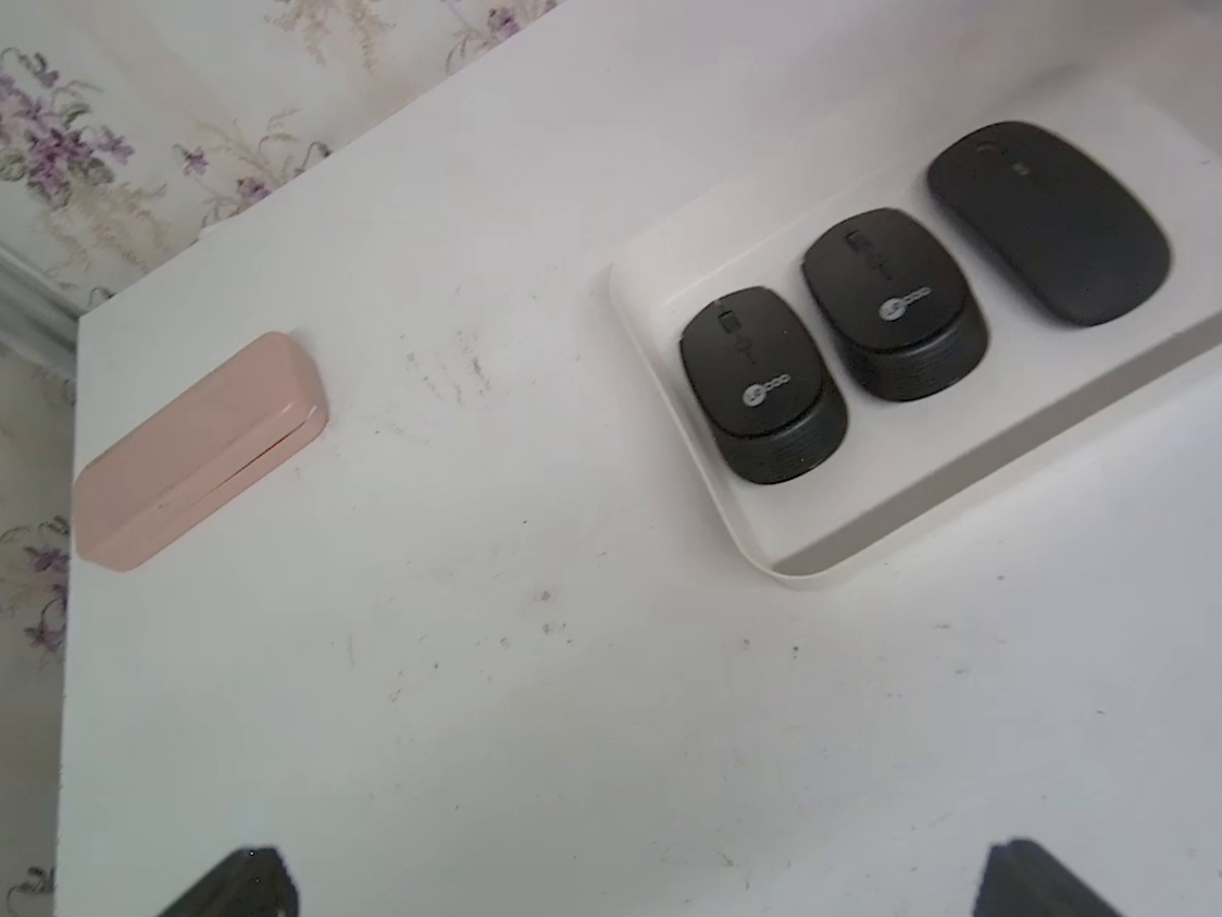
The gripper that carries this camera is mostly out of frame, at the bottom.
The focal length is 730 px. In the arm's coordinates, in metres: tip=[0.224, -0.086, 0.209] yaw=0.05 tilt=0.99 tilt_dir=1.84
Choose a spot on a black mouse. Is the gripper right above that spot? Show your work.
Black mouse: pixel (1036, 198)
Where the gripper would land: (815, 877)
Error right in the picture ~ 0.126 m
Error up in the picture ~ 0.243 m
Picture right, in the arm's axes = (cos(yaw), sin(yaw)) = (cos(0.05), sin(0.05)) = (0.999, 0.050)
Picture up, in the arm's axes = (-sin(yaw), cos(yaw)) = (-0.050, 0.999)
Move = error right * picture right + error up * picture up = 0.126 * (0.999, 0.050) + 0.243 * (-0.050, 0.999) = (0.114, 0.249) m
New position = tip + move = (0.224, -0.086) + (0.114, 0.249) = (0.338, 0.163) m
Distance to move = sqrt(0.114**2 + 0.249**2) = 0.274 m
Lined up (within 0.02 m)? 0.274 >= 0.02, so no
